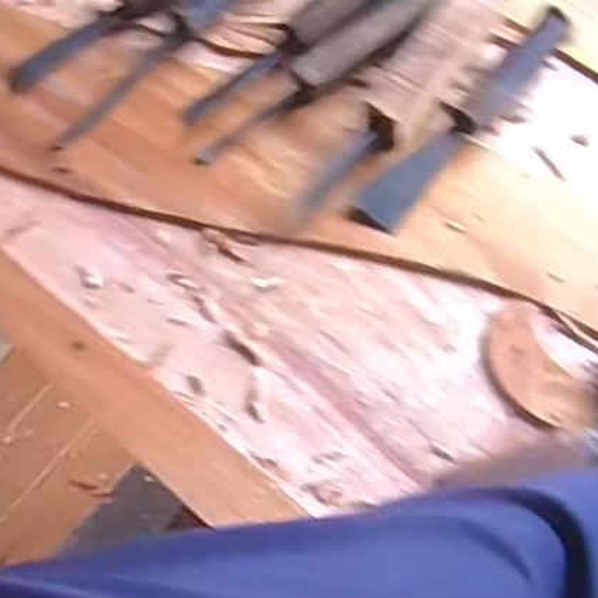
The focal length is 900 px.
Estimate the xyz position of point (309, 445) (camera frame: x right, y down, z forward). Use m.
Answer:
(0.006, 0.088, 0.544)

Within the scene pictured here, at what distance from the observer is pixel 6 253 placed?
0.606 m

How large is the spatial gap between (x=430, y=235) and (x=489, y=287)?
5.1cm

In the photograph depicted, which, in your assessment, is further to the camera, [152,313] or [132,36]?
[132,36]

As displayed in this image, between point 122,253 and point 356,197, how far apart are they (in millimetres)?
160

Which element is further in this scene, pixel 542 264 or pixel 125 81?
pixel 125 81

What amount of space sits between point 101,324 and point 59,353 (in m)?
0.032

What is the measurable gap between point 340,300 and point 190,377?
108 millimetres

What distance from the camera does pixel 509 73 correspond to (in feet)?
2.006

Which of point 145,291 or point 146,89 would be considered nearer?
point 145,291

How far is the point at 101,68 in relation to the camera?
65.4 centimetres

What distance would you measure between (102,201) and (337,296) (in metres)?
0.176

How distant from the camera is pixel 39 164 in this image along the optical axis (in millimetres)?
630

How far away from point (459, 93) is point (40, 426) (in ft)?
3.591

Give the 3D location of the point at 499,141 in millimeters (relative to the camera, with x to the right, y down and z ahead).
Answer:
(137, -108, 611)

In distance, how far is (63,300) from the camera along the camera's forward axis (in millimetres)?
590

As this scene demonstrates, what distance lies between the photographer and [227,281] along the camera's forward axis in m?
0.590

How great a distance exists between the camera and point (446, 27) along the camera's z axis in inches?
24.29

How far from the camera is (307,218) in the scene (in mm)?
599

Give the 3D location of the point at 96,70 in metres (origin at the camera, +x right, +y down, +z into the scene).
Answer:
(-0.147, -0.166, 0.654)

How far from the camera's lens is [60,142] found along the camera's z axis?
2.087 feet
